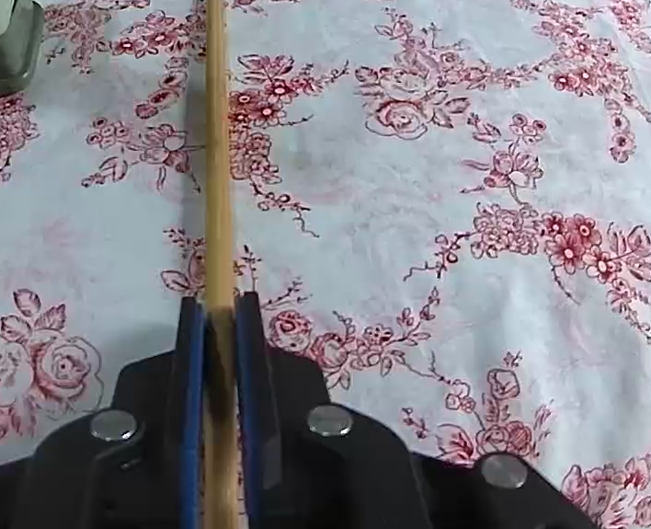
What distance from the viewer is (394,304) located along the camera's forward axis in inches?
5.30

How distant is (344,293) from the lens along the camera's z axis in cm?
13.5

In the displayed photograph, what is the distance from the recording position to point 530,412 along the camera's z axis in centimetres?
12.2

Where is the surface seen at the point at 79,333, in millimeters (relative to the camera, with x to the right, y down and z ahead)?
(-56, 17, 122)

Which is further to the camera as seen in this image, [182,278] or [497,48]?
[497,48]

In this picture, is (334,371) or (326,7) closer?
(334,371)

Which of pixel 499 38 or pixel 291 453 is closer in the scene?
pixel 291 453

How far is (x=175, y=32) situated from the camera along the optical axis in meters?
0.182

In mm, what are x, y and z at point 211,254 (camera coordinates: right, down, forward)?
(-27, -2, 133)

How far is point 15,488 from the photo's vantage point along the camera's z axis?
2.50 inches

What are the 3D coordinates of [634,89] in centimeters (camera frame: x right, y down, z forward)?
(12.4, -6.1, 18.9)

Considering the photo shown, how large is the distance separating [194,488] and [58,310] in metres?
0.075

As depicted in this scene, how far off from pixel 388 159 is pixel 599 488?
105mm

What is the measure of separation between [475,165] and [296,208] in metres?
0.056

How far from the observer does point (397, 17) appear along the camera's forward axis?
0.646 ft

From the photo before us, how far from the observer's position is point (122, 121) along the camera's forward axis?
15.8cm

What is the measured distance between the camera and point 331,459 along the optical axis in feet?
0.235

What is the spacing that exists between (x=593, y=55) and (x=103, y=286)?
19.6 cm

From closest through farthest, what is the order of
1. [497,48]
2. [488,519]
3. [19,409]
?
[488,519], [19,409], [497,48]

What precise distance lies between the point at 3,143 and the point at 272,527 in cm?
14.1

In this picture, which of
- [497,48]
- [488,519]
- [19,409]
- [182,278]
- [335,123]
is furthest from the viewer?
[497,48]

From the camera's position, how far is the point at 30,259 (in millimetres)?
130

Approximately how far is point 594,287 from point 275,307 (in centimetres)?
8.5
